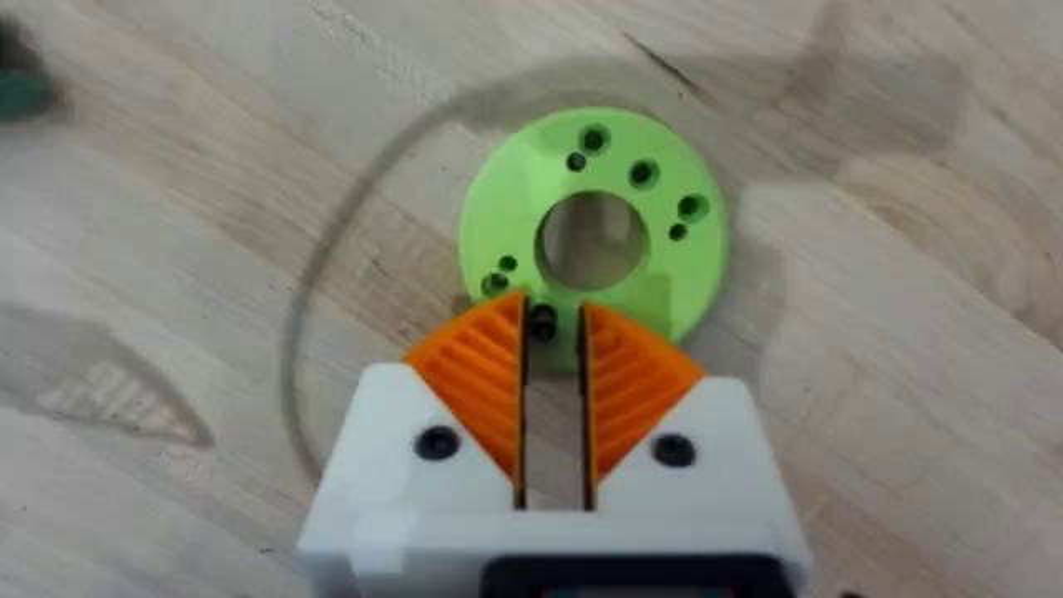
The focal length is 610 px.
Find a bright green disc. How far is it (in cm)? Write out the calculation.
Location: (698, 264)
Opposite edges: (500, 144), (689, 329)
Size in the image = √((689 − 500)² + (329 − 144)²) = 264 px
Real size ≈ 8.5 cm
Distance = focal length × real size ÷ size in the image = 610 × 8.5 ÷ 264 = 19.6 cm
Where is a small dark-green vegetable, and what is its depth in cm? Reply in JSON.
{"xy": [14, 92], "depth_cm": 20.1}
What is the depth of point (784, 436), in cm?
23.1
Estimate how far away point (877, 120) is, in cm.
20.1
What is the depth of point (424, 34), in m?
0.20
